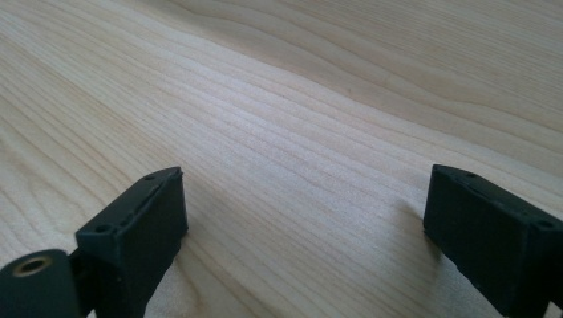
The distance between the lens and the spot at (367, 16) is 16 centimeters.
